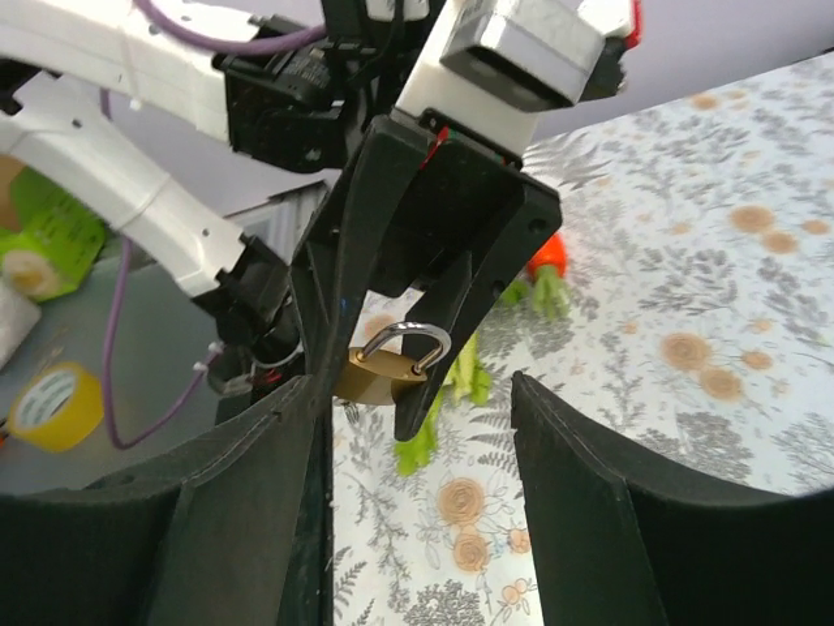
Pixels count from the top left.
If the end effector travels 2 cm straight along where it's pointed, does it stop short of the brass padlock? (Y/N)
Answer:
Y
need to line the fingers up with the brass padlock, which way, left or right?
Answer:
left
